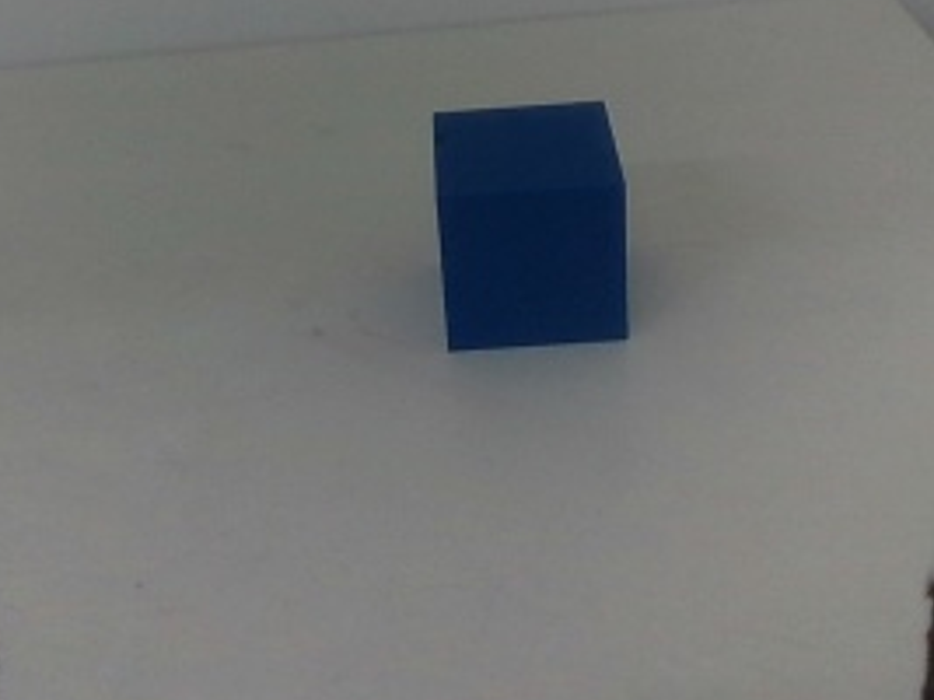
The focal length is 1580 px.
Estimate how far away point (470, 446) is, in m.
0.410
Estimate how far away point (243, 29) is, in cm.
67.0
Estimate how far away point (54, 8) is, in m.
0.663
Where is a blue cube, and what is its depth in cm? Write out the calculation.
Pixel: (533, 225)
Edge pixels: (525, 105), (541, 343)
Span in pixels = sqrt((541 - 525)^2 + (343 - 105)^2) = 239 px
Real span ≈ 7.0 cm
Distance = focal length * real span / span in pixels = 1580 * 7.0 / 239 = 46.3 cm
